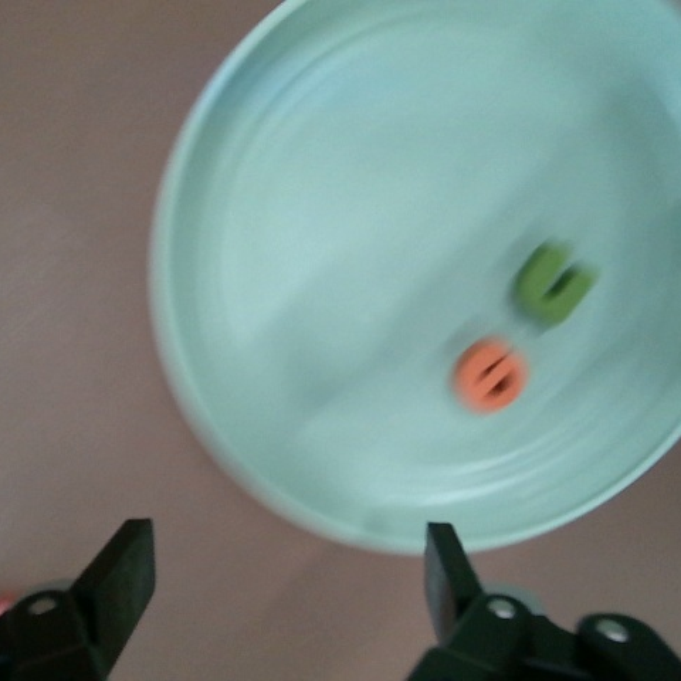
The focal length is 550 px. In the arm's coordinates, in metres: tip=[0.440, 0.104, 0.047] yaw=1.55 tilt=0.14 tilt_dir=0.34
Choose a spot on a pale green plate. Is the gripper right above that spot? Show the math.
Pale green plate: at (380, 155)
Going straight down, the gripper lands at: (293, 484)
Gap right in the picture ≈ 0.032 m
Gap up in the picture ≈ 0.114 m
Picture right, in the arm's axes = (cos(yaw), sin(yaw)) = (cos(1.55), sin(1.55)) = (0.021, 1.000)
Picture up, in the arm's axes = (-sin(yaw), cos(yaw)) = (-1.000, 0.021)
Move = gap right · picture right + gap up · picture up = 0.032 · (0.021, 1.000) + 0.114 · (-1.000, 0.021) = (-0.113, 0.034) m
Goal = tip + move = (0.440, 0.104) + (-0.113, 0.034) = (0.327, 0.138) m
Distance to move = √((-0.113)² + 0.034²) = 0.118 m
Lined up (within 0.02 m)? 0.118 ≥ 0.02, so no
